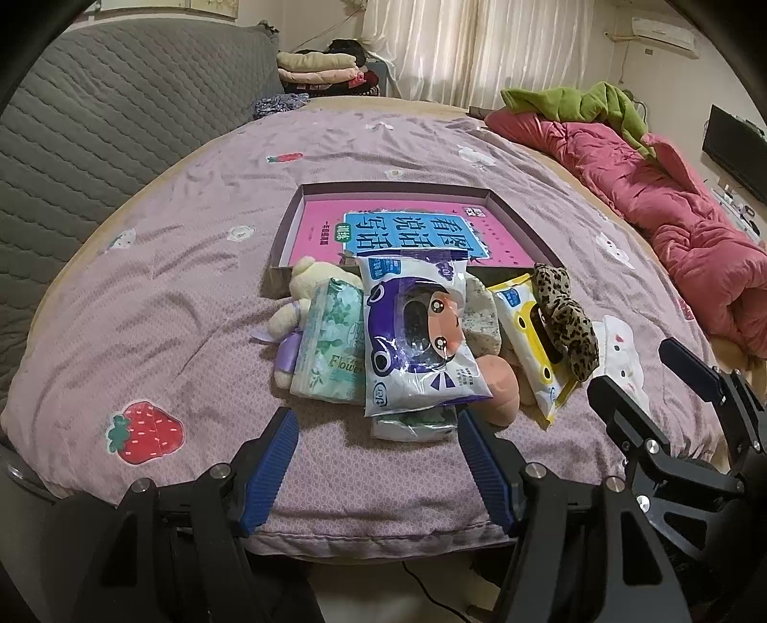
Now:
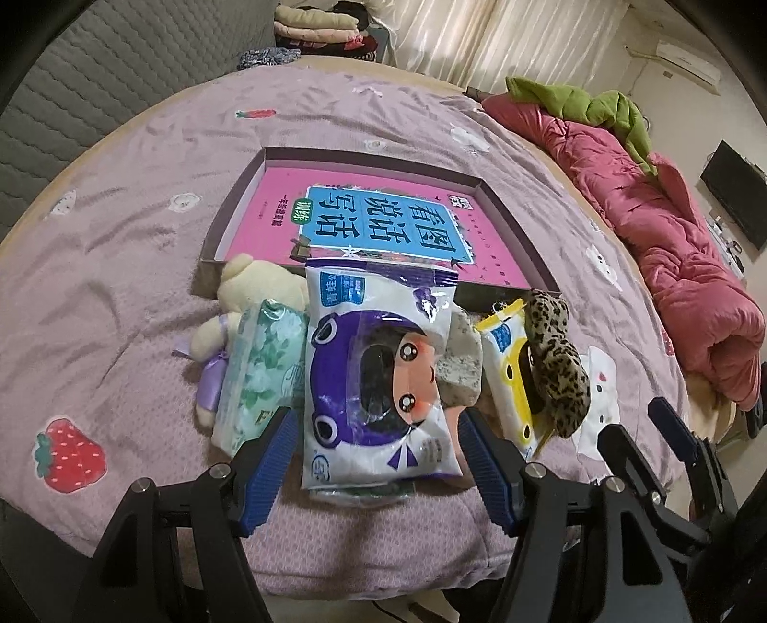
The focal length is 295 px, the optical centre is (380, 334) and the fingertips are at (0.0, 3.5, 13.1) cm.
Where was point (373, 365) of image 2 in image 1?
[412, 316]
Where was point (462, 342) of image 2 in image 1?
[479, 301]
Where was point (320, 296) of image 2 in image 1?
[370, 273]
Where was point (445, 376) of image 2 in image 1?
[470, 328]
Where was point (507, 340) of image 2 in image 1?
[517, 299]
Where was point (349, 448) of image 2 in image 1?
[400, 373]
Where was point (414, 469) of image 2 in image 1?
[453, 390]
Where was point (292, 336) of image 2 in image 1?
[353, 302]
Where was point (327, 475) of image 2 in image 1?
[385, 399]
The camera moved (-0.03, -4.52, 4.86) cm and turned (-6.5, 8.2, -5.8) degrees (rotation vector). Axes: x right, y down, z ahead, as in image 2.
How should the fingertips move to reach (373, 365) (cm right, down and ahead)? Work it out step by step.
In image 1: (412, 316)
Lens distortion: small
With the camera's turn undone = (412, 316) rotated by (6.5, -8.2, 5.8) degrees = (373, 283)
Shift in y = 283 - 365 = -82 px
Pixels from centre = 283 - 334 = -51 px
Depth = (focal length * move down - pixels from centre * move ahead) / shift = (295 * (-4.52) - (-51) * 4.86) / (-82) = (-1333.4 - (-247.86)) / (-82) = -1085.54 / (-82) = 13.2 cm
Right of the camera = (x - centre x) * depth / focal length = (373 - 380) * 13.2 / 295 = -0.3 cm
Down from the camera = (y - centre y) * depth / focal length = (365 - 334) * 13.2 / 295 = 1.4 cm
Offset = (right, down, depth) - fingertips = (-0.3, 1.4, 13.2) - (0.0, 3.5, 13.1) = (-0.3, -2.1, 0.1) cm
Is that point where the fingertips would close? no
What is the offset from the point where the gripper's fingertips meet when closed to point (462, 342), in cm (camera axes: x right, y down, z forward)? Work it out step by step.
In image 1: (479, 301)
Lens distortion: small
With the camera's turn undone = (479, 301) rotated by (6.5, -8.2, 5.8) degrees = (440, 276)
Shift in y = 276 - 342 = -66 px
Pixels from centre = 276 - 334 = -58 px
Depth = (focal length * move down - pixels from centre * move ahead) / shift = (295 * (-4.52) - (-58) * 4.86) / (-66) = (-1333.4 - (-281.88)) / (-66) = -1051.52 / (-66) = 15.9 cm
Right of the camera ~ 4.6 cm
Down from the camera ~ 0.5 cm
Offset = (right, down, depth) - fingertips = (4.6, 0.5, 15.9) - (0.0, 3.5, 13.1) = (4.6, -3.0, 2.8) cm
Is that point where the fingertips would close? no
